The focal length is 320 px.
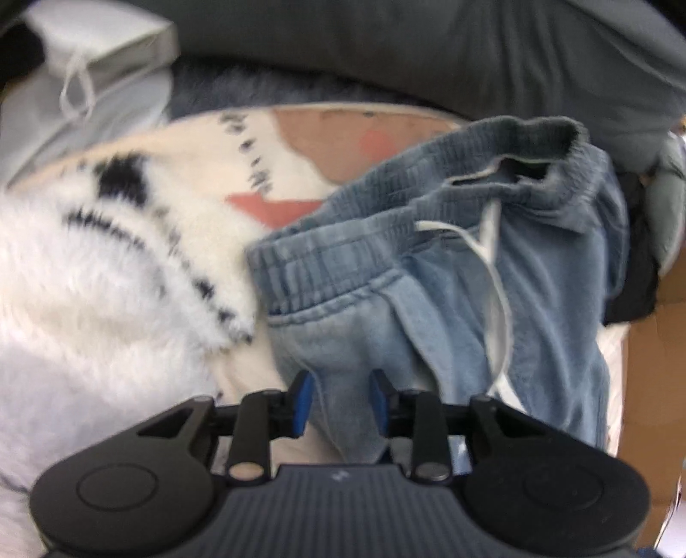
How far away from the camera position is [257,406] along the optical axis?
0.291 feet

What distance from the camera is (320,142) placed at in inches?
9.06

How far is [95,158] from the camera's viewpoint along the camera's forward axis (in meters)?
0.137

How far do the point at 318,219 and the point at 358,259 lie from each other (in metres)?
0.039

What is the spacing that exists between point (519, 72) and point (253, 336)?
328 mm

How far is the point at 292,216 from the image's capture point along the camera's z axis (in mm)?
212

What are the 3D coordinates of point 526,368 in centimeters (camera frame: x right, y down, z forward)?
(17.3, 6.4, 25.6)

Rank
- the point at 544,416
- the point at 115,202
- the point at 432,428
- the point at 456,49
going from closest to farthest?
the point at 432,428
the point at 115,202
the point at 456,49
the point at 544,416

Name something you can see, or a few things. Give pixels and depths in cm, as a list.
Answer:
- white drawstring (492, 266): 23.2 cm

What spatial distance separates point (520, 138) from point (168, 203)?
266 mm

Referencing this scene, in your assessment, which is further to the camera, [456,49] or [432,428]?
[456,49]

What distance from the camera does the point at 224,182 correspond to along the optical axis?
0.180 meters

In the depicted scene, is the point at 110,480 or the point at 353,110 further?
the point at 353,110

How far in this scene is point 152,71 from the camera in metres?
0.169

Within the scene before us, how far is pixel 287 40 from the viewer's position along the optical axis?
0.174 meters

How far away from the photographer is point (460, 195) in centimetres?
22.3

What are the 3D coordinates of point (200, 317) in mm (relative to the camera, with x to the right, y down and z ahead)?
(-79, 10, 164)

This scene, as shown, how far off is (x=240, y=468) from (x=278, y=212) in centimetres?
17.6
